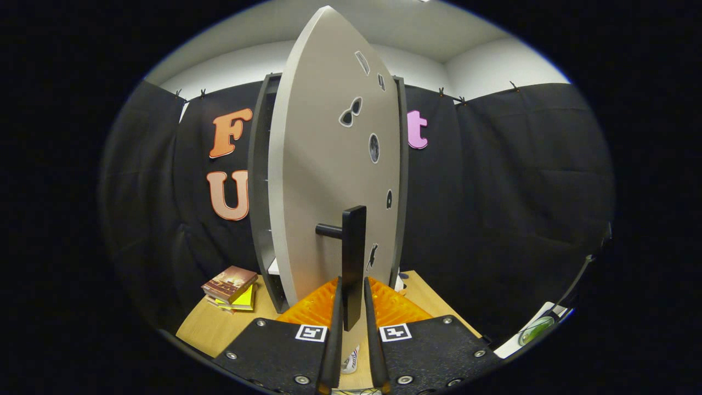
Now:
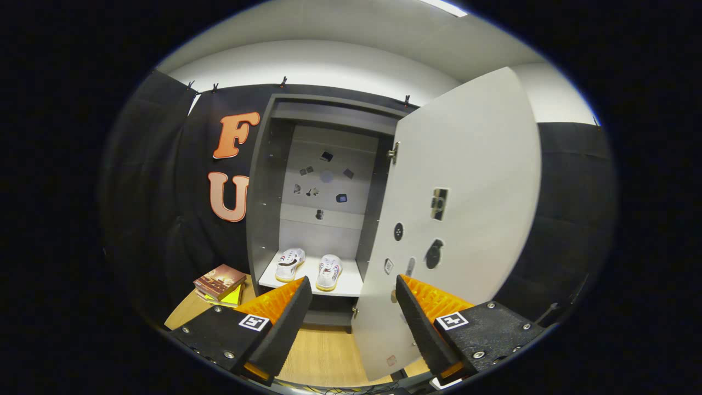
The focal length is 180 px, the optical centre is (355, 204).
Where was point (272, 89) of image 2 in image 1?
[260, 85]
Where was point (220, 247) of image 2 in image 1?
[226, 249]
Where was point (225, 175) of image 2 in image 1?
[224, 172]
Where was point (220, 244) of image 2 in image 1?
[226, 246]
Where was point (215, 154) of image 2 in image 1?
[211, 154]
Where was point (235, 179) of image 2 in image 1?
[234, 174]
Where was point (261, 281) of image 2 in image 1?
[273, 269]
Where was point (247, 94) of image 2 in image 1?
[236, 94]
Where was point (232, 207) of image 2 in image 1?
[235, 205]
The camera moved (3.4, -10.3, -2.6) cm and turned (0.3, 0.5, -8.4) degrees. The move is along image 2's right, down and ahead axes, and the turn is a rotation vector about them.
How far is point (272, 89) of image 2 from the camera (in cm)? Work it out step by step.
In image 1: (260, 85)
Lens distortion: too large to triangulate
Depth ≈ 68.3 cm
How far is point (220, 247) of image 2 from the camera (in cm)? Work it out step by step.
In image 1: (226, 249)
Lens distortion: too large to triangulate
Depth ≈ 81.6 cm
